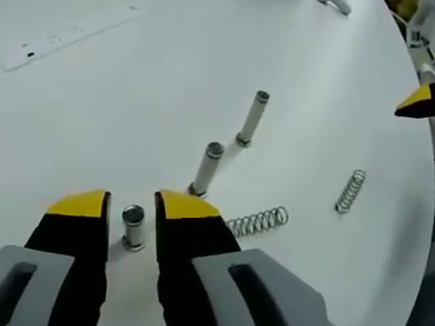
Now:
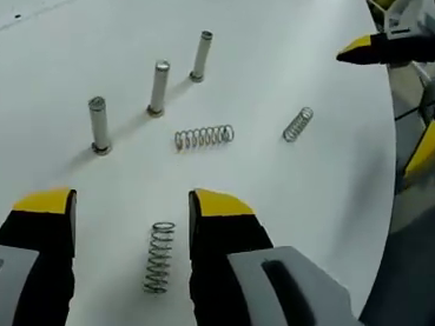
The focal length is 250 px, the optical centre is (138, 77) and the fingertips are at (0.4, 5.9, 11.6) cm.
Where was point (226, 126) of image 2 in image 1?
[279, 208]
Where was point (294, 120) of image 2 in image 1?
[346, 188]
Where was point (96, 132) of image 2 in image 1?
[128, 233]
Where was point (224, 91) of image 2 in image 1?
[271, 151]
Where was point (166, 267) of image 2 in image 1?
out of view
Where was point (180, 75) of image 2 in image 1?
[224, 137]
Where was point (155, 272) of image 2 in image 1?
out of view
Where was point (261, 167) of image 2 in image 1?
[311, 248]
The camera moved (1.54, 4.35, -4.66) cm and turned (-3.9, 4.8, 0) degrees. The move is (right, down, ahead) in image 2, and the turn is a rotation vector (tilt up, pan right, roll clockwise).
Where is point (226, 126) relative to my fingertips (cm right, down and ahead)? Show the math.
Same point in image 1: (279, 208)
Lens distortion: too large to triangulate
Depth by eye ≈ 21.2 cm
Right of the camera ≈ 8.0 cm
Down from the camera ≈ 4.4 cm
From the fingertips = (right, down, depth) - fingertips = (8.0, 4.4, 21.2) - (0.4, 5.9, 11.6) = (7.6, -1.5, 9.6) cm
If I closed now, would that point be between the fingertips? no
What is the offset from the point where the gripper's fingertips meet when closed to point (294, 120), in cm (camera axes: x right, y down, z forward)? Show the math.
Same point in image 1: (346, 188)
Lens distortion: too large to triangulate
Depth by eye ≈ 22.0 cm
Right of the camera ≈ 16.2 cm
Down from the camera ≈ 4.4 cm
From the fingertips = (right, down, depth) - fingertips = (16.2, 4.4, 22.0) - (0.4, 5.9, 11.6) = (15.8, -1.5, 10.4) cm
If I closed now, would that point be between the fingertips? no
